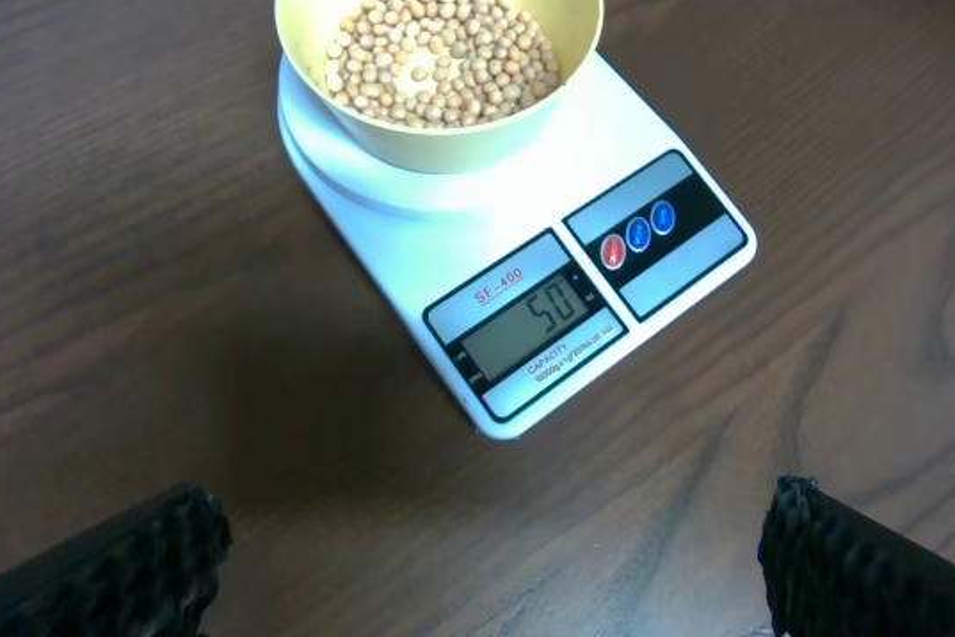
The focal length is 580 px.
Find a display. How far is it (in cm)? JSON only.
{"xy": [548, 310], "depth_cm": 23.9}
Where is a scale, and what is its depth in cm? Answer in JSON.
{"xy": [539, 257], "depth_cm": 24.5}
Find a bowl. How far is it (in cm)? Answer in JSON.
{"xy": [420, 148], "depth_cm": 21.3}
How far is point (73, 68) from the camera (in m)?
0.293
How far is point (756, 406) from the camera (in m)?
0.247
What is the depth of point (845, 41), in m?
0.321
